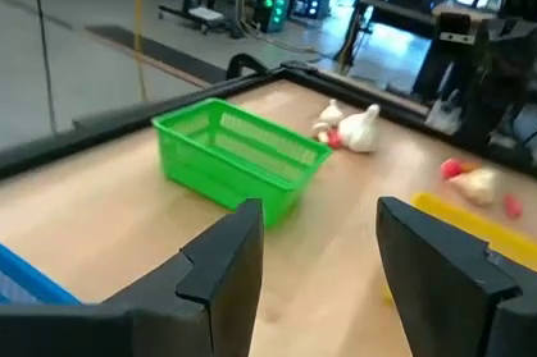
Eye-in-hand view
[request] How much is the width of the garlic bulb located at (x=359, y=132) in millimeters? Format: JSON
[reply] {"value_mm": 52}
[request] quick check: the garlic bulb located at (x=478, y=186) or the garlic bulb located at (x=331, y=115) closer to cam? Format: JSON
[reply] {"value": "garlic bulb located at (x=478, y=186)"}
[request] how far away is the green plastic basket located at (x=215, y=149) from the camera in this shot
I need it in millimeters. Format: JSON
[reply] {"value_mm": 483}
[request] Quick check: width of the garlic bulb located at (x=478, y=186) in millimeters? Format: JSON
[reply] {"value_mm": 50}
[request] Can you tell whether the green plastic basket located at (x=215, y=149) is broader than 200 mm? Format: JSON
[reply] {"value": false}
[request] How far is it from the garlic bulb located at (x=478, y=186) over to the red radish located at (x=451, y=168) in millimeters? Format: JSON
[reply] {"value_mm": 59}
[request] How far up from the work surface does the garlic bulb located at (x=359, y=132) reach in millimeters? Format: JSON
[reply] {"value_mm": 50}
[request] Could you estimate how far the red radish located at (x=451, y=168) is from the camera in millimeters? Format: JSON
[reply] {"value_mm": 583}
